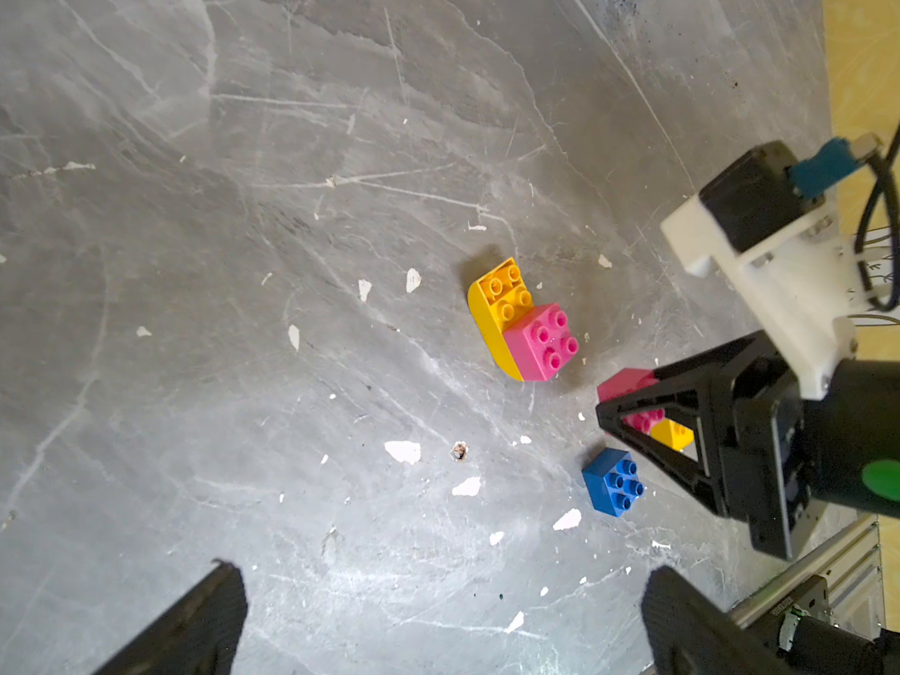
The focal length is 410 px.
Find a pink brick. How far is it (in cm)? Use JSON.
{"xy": [542, 347], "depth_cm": 23.1}
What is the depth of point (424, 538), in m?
0.232
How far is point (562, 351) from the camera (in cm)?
23.6
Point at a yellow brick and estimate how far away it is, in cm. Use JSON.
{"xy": [497, 293], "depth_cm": 23.7}
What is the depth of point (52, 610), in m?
0.154
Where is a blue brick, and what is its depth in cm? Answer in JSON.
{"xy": [613, 480], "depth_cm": 28.0}
